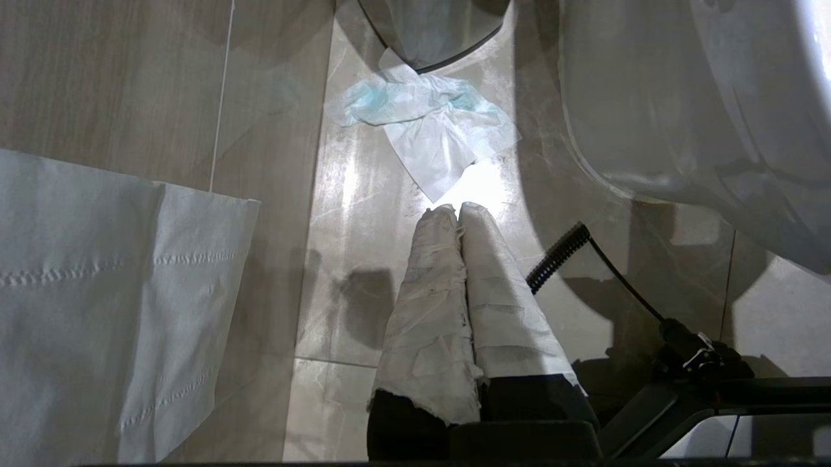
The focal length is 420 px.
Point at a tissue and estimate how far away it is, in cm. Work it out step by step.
Location: (448, 128)
Opposite edges: (396, 154), (457, 79)
Apparent size = √((457 - 396)² + (154 - 79)²) = 97 px
Real size ≈ 13.9 cm
Distance = focal length · real size / apparent size = 420 · 13.9 / 97 = 60.2 cm
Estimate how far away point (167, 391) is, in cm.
14.9
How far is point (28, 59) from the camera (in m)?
0.186
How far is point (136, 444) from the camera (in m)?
0.138
